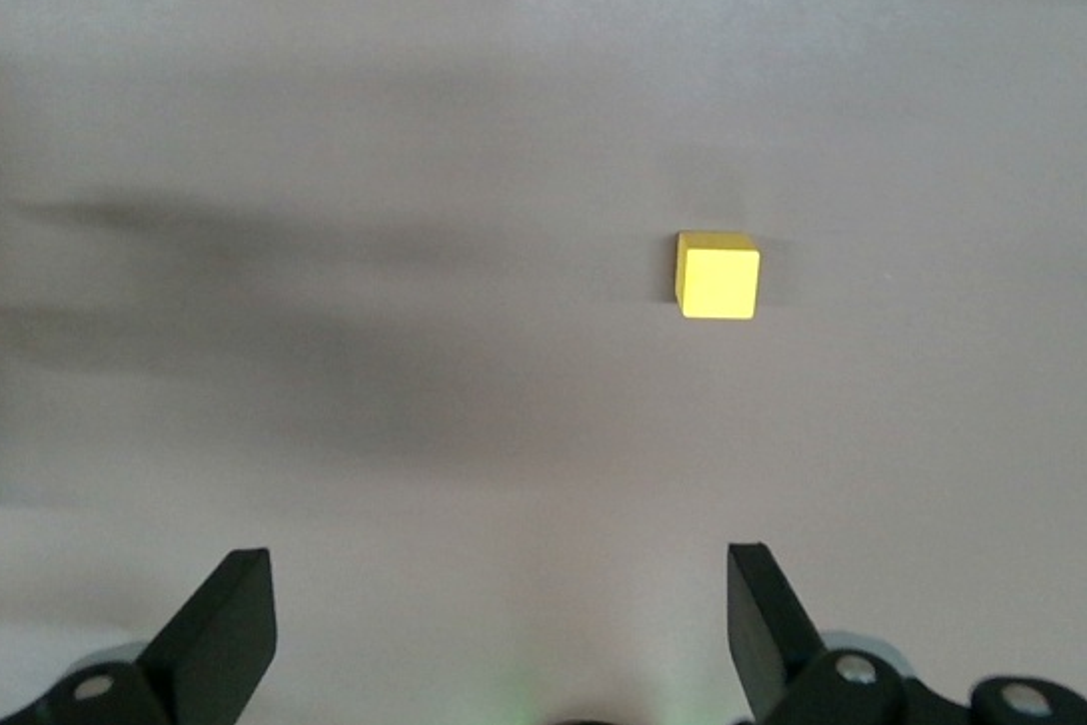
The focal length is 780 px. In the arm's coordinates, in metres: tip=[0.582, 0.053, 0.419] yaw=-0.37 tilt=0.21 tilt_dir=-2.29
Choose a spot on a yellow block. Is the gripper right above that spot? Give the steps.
Yellow block: at (718, 278)
Spot straight below the gripper: (572, 185)
Offset right in the image ≈ 0.102 m
Offset up in the image ≈ -0.055 m
Image right, in the arm's axes = (cos(yaw), sin(yaw)) = (cos(-0.37), sin(-0.37)) = (0.932, -0.362)
Image up, in the arm's axes = (-sin(yaw), cos(yaw)) = (0.362, 0.932)
Move = offset right × image right + offset up × image up = 0.102 × (0.932, -0.362) + (-0.055) × (0.362, 0.932) = (0.075, -0.088) m
New position = tip + move = (0.582, 0.053) + (0.075, -0.088) = (0.657, -0.035) m
Length of the move = √(0.075² + (-0.088)²) = 0.116 m
Lined up (within 0.02 m)? 0.116 ≥ 0.02, so no
